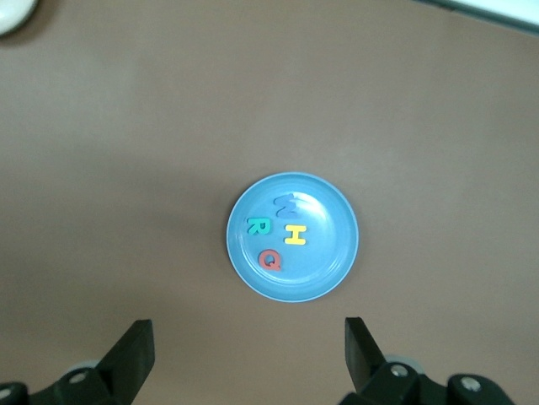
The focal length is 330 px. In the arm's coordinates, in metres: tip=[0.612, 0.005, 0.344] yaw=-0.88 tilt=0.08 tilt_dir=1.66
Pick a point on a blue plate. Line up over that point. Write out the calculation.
Blue plate: pixel (292, 231)
Going straight down, the gripper lands at: (277, 227)
Gap right in the image ≈ 0.023 m
Gap up in the image ≈ -0.007 m
Image right, in the arm's axes = (cos(yaw), sin(yaw)) = (cos(-0.88), sin(-0.88)) = (0.637, -0.771)
Image up, in the arm's axes = (-sin(yaw), cos(yaw)) = (0.771, 0.637)
Move = gap right · image right + gap up · image up = 0.023 · (0.637, -0.771) + (-0.007) · (0.771, 0.637) = (0.009, -0.022) m
Goal = tip + move = (0.612, 0.005) + (0.009, -0.022) = (0.621, -0.017) m
Length of the move = √(0.009² + (-0.022)²) = 0.024 m
Lined up to begin with (within 0.02 m)? 0.024 ≥ 0.02, so no
